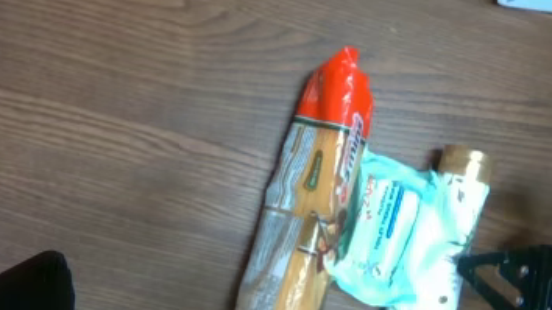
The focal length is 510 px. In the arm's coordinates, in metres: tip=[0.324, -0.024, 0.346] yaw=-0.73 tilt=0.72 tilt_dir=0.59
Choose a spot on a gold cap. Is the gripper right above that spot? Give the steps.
Gold cap: pixel (465, 162)
Where the gripper would land: (241, 238)
Offset right in the picture ≈ 0.191 m
Offset up in the picture ≈ 0.067 m
Picture right, in the arm's axes = (cos(yaw), sin(yaw)) = (cos(-0.73), sin(-0.73)) = (0.745, -0.667)
Picture up, in the arm's axes = (-sin(yaw), cos(yaw)) = (0.667, 0.745)
Move = offset right × picture right + offset up × picture up = 0.191 × (0.745, -0.667) + 0.067 × (0.667, 0.745) = (0.187, -0.077) m
Goal = tip + move = (0.324, -0.024) + (0.187, -0.077) = (0.511, -0.101) m
Length of the move = √(0.187² + (-0.077)²) = 0.202 m
Lined up (within 0.02 m)? 0.202 ≥ 0.02, so no
